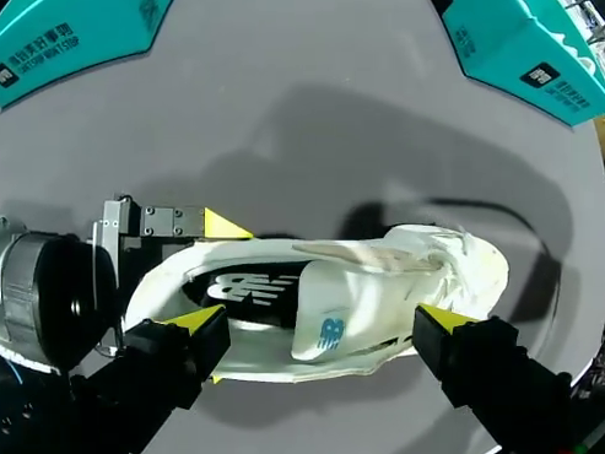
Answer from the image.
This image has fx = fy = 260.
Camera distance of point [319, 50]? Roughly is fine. Approx. 23 cm.
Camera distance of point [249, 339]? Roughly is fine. Approx. 16 cm.
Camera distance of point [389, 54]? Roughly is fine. Approx. 24 cm.
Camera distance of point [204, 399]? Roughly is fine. Approx. 20 cm.
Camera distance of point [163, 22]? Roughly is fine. Approx. 21 cm.
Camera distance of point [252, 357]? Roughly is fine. Approx. 14 cm.
